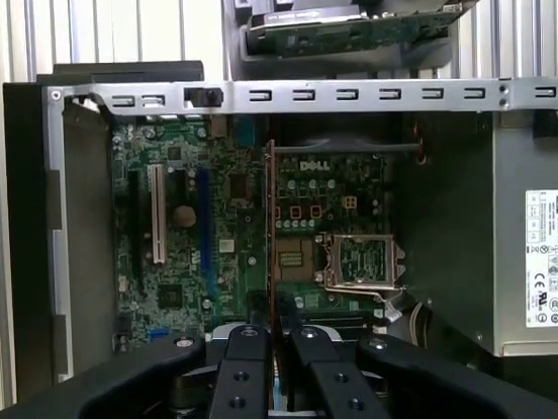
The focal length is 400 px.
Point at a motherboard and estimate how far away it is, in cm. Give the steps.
Location: (193, 239)
Opposite edges: (114, 234), (387, 231)
Apparent size = √((387 − 114)² + (234 − 231)²) = 273 px
True size ≈ 24.6 cm
Depth = focal length × true size ÷ apparent size = 400 × 24.6 ÷ 273 = 36.0 cm
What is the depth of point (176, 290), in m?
0.361
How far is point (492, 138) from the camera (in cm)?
22.0
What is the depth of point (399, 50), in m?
0.361
